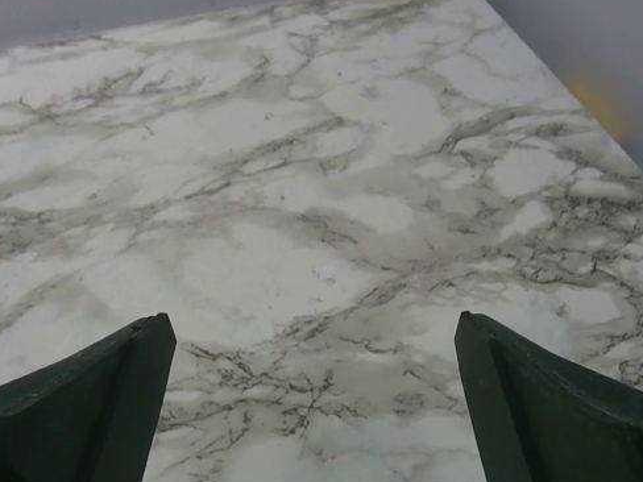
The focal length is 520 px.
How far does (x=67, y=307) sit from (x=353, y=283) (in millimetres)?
156

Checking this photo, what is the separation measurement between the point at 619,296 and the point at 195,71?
0.347 m

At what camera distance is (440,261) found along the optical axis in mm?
289

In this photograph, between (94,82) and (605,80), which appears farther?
(94,82)

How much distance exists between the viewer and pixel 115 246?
0.307 metres

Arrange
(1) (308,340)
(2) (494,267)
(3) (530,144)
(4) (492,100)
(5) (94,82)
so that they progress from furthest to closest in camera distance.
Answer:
(5) (94,82)
(4) (492,100)
(3) (530,144)
(2) (494,267)
(1) (308,340)

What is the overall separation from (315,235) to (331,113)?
117 millimetres

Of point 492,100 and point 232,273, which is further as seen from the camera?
point 492,100

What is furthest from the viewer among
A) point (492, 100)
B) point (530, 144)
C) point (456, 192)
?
point (492, 100)

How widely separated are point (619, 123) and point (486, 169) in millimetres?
126

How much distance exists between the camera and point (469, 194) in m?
0.321

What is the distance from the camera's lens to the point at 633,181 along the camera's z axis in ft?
1.061

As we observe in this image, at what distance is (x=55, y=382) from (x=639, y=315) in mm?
271

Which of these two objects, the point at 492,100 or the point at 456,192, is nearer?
the point at 456,192

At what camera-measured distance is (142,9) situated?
482mm

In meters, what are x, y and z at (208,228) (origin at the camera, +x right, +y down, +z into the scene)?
(-0.068, -0.007, 0.313)

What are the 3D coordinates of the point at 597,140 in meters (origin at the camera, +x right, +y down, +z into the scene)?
(0.188, -0.069, 0.349)

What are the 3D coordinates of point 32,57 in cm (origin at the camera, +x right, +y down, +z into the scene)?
(-24.9, -15.8, 45.2)

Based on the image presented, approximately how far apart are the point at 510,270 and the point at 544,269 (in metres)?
0.019

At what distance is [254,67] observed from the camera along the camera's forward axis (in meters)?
0.424

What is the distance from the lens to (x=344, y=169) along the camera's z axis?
1.121 ft

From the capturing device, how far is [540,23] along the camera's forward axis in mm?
450

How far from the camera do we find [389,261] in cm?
29.1
